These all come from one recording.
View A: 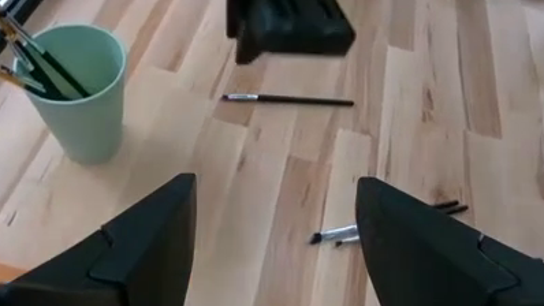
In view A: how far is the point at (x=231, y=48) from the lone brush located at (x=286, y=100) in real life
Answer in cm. ~9.3 centimetres
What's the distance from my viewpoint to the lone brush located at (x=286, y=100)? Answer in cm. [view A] ~46.8 centimetres
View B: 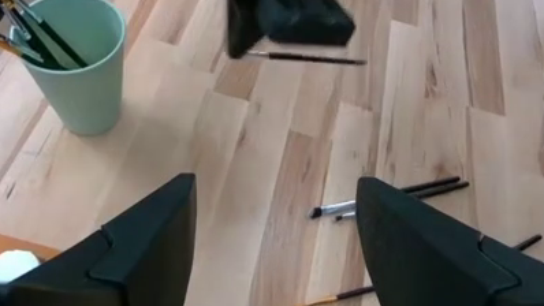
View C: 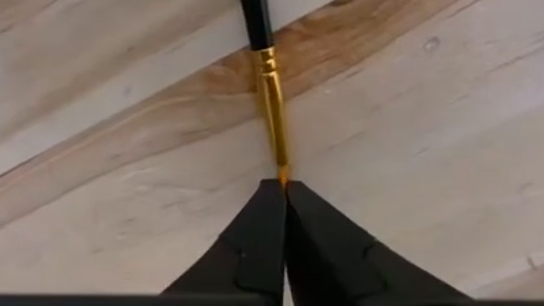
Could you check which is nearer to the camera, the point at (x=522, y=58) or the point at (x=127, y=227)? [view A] The point at (x=127, y=227)
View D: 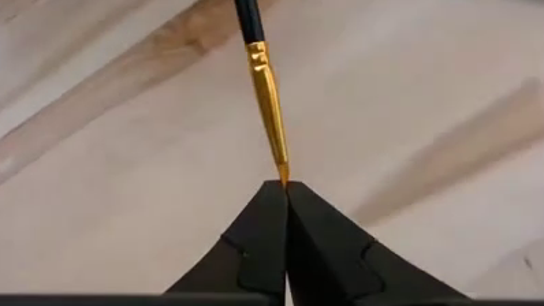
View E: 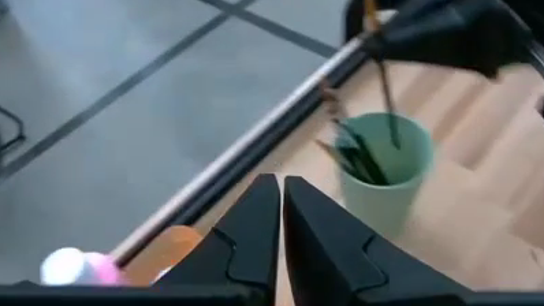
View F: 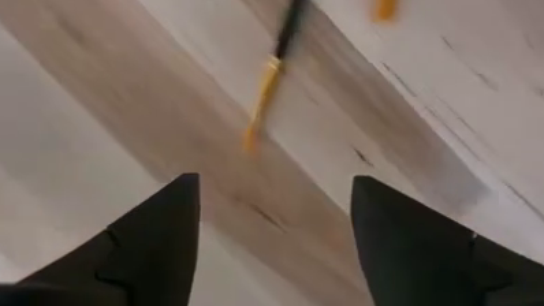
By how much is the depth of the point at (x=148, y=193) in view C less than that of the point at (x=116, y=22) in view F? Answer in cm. 7.2 centimetres
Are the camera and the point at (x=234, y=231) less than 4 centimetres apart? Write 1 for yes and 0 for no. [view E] 0
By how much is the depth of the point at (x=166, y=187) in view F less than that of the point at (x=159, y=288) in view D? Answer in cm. 7.8 centimetres
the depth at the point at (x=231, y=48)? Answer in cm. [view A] ~49.9 centimetres
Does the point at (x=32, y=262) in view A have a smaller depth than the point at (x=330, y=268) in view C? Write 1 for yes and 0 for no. 0
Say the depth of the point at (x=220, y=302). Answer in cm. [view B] ~34.2 centimetres
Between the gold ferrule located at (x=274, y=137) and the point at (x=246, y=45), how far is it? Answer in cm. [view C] ~1.8 centimetres
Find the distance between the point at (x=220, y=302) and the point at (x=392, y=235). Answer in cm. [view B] ~27.9 centimetres
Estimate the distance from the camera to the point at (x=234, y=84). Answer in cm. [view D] ~14.3 centimetres
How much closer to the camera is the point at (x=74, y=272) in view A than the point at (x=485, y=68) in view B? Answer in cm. 45.6 centimetres
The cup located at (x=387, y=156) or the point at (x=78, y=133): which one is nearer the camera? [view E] The cup located at (x=387, y=156)
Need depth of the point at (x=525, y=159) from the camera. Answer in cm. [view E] ~47.3 centimetres
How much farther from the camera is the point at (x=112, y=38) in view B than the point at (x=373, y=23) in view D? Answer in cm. 20.2 centimetres
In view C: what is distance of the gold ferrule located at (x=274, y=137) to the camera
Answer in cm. ~8.0 centimetres
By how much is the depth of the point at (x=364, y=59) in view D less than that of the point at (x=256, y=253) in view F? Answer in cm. 2.4 centimetres
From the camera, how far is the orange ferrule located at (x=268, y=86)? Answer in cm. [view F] ~16.0 centimetres
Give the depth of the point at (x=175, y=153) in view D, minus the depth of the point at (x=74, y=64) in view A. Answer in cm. -21.1 centimetres
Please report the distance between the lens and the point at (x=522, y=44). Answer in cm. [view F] ~15.6 centimetres
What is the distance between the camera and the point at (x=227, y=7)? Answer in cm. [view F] ~15.5 centimetres
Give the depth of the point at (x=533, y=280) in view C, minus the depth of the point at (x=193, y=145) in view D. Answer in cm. -4.3 centimetres
